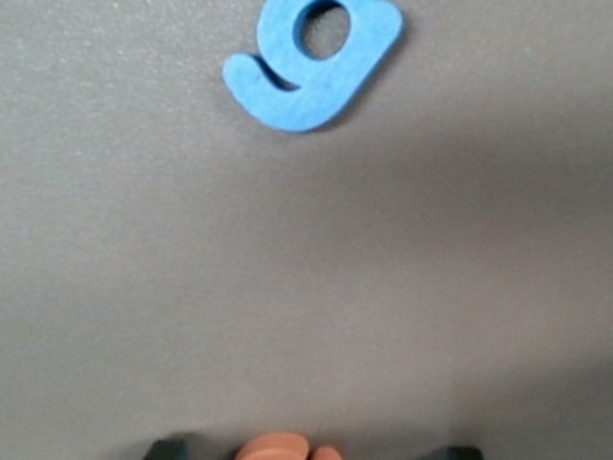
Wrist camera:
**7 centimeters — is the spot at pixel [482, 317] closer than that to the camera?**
no

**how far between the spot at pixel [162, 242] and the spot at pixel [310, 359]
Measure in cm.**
Looks like 4.0 centimeters.

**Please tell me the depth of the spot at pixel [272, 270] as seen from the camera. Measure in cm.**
The spot at pixel [272, 270] sits about 14.6 centimeters away.

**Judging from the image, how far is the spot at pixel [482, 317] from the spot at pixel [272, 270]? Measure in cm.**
Approximately 4.5 centimeters.

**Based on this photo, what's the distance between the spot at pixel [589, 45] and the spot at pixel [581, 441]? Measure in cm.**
Roughly 8.3 centimeters in a straight line.

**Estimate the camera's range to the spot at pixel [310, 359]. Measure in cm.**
About 14.9 centimeters from the camera.

